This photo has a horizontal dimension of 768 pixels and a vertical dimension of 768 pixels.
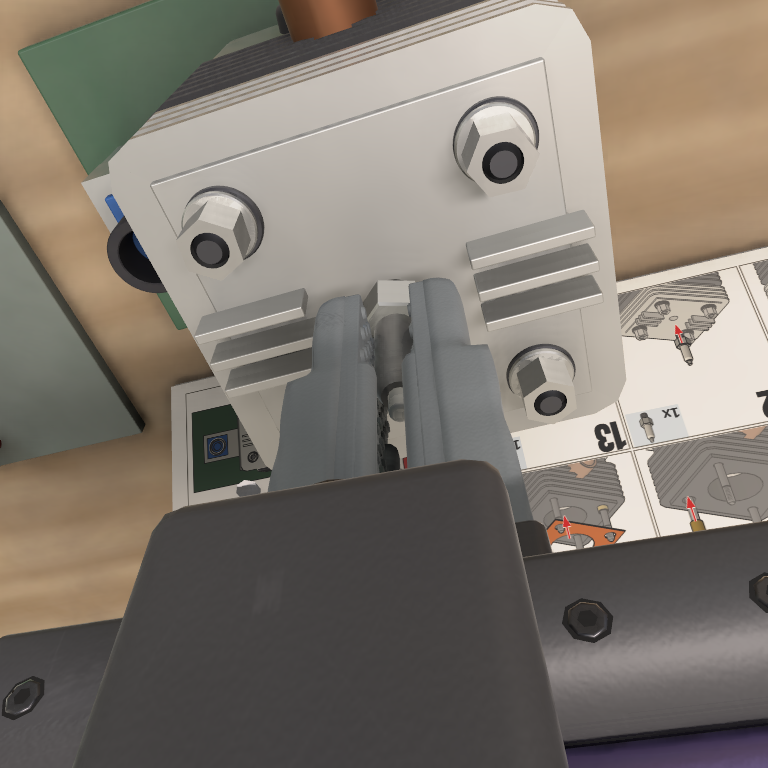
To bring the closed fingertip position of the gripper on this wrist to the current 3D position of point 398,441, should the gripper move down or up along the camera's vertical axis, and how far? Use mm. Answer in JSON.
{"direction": "down", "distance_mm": 29}

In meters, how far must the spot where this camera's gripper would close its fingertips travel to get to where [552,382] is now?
0.044

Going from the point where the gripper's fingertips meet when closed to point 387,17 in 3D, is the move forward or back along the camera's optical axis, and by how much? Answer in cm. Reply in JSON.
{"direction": "forward", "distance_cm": 2.1}

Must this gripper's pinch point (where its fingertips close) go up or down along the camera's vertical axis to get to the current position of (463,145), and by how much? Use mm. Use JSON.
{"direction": "up", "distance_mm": 41}

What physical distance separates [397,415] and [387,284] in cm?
4.1

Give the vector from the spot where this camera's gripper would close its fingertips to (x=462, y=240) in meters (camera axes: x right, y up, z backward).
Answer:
(0.016, 0.024, -0.005)

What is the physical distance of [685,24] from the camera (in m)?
0.298

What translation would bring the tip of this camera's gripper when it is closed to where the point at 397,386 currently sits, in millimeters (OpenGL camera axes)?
(0, -11, 19)

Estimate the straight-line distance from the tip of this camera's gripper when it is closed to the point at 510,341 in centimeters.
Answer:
3.9

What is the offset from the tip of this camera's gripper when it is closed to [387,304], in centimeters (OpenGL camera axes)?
(-0.2, 0.8, 0.2)

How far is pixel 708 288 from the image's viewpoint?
35.6cm

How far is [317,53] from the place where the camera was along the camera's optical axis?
0.170m

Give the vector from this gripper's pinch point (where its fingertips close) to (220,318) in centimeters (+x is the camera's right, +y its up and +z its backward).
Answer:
(-4.5, 0.6, -1.3)

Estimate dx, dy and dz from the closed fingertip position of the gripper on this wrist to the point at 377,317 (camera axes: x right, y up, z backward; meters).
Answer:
(-0.005, 0.005, 0.000)

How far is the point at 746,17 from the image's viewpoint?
297 millimetres

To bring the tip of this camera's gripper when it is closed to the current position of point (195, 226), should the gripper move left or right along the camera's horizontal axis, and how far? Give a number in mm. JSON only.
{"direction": "left", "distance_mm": 44}

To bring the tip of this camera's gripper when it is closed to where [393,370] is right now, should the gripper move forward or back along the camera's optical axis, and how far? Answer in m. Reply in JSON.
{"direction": "back", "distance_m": 0.019}

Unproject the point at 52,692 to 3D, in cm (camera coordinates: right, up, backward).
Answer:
(-3.6, -3.4, -7.3)
